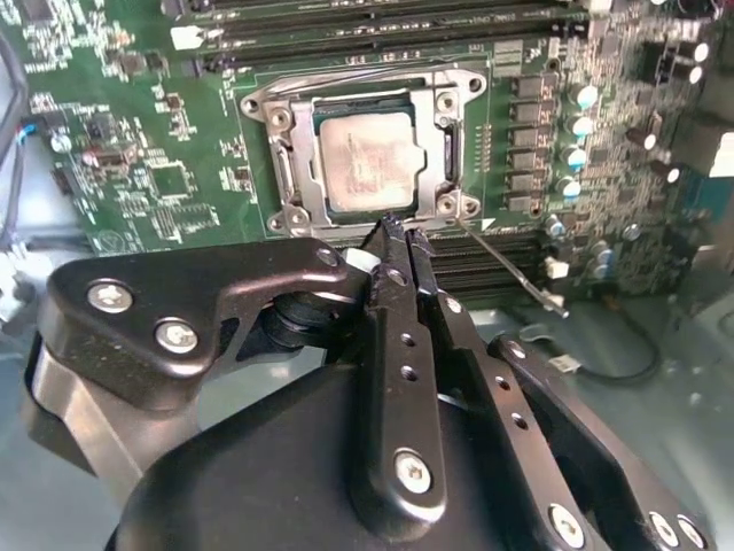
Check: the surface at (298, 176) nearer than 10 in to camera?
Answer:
yes
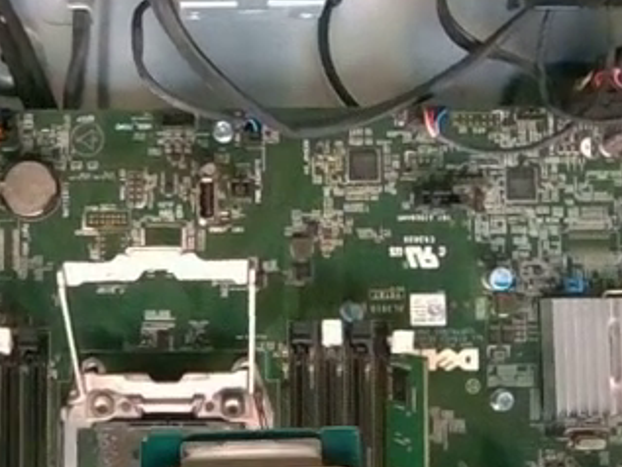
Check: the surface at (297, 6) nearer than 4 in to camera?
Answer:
no
